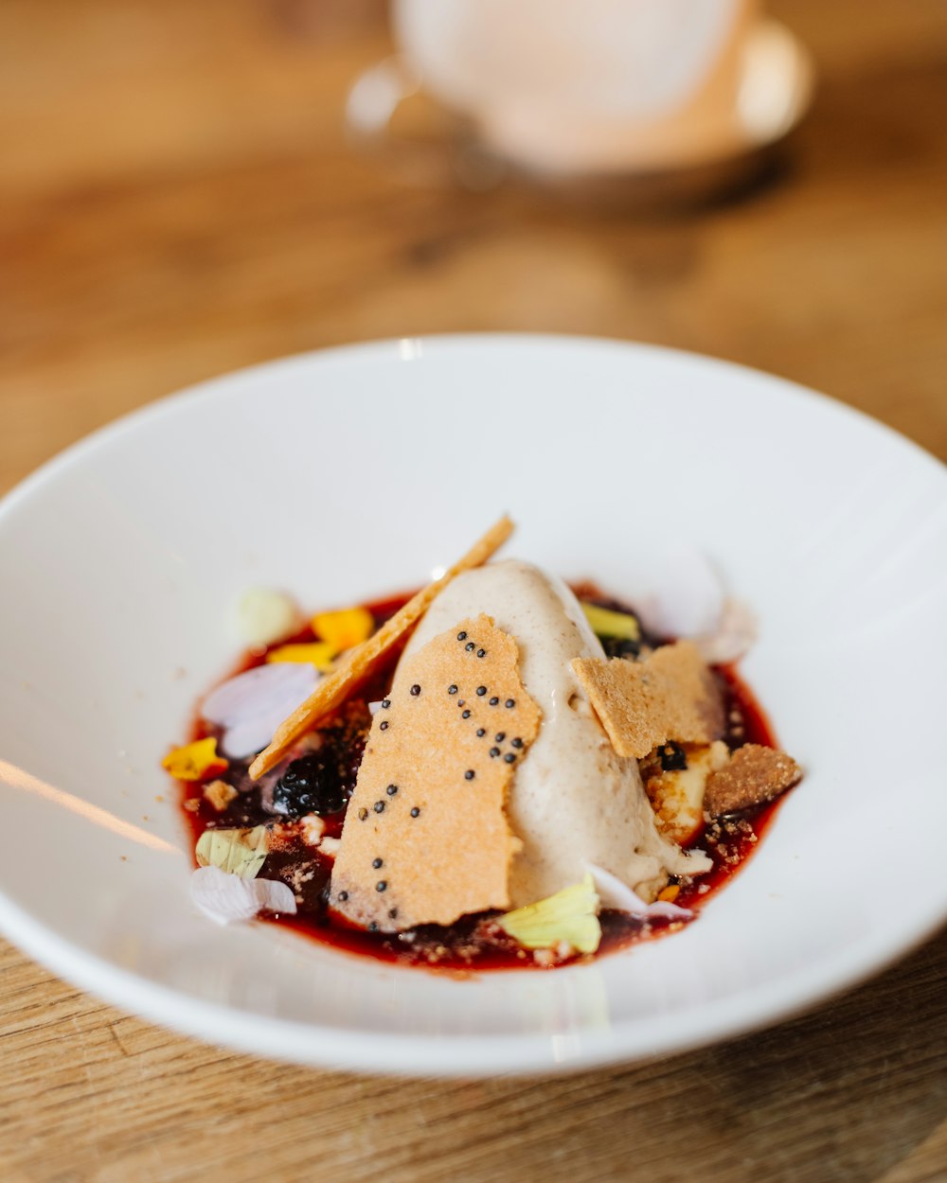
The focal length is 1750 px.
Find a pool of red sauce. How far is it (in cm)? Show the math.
Position in the image: (459, 933)
Edge pixels: (194, 843), (772, 820)
Size in the image = sqrt((772 - 194)^2 + (843 - 820)^2) = 578 px
True size: about 10.7 cm
Distance = focal length * true size / size in the image = 1750 * 10.7 / 578 = 32.4 cm
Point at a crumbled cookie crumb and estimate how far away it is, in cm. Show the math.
Position in the image: (749, 780)
Edge pixels: (705, 803), (794, 760)
Size in the image = sqrt((794 - 705)^2 + (803 - 760)^2) = 99 px
True size: about 2.0 cm
Distance = focal length * true size / size in the image = 1750 * 2.0 / 99 = 35.4 cm
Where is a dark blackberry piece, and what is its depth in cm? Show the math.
Position in the image: (309, 786)
Edge pixels: (274, 803), (339, 775)
Size in the image = sqrt((339 - 274)^2 + (803 - 775)^2) = 71 px
True size: about 1.4 cm
Distance = focal length * true size / size in the image = 1750 * 1.4 / 71 = 34.5 cm
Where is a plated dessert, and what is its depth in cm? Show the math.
Position in the image: (477, 770)
Edge pixels: (184, 789), (780, 751)
Size in the image = sqrt((780 - 184)^2 + (789 - 751)^2) = 597 px
True size: about 11.7 cm
Distance = focal length * true size / size in the image = 1750 * 11.7 / 597 = 34.3 cm
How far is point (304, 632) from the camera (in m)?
0.404
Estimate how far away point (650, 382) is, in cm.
41.8
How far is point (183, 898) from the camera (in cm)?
32.0
